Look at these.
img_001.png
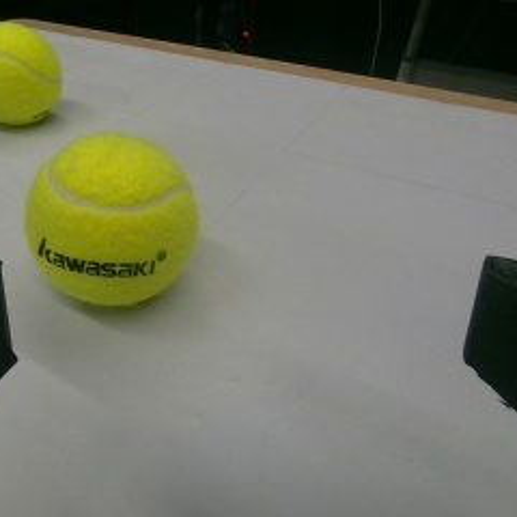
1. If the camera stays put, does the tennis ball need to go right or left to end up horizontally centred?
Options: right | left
right
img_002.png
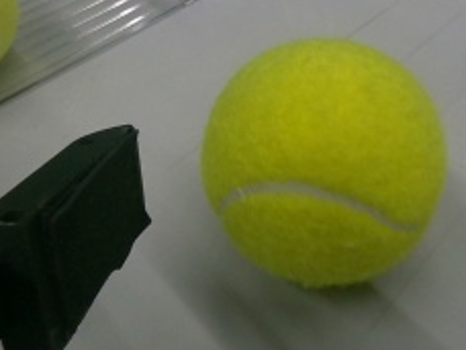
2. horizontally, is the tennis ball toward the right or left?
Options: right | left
right
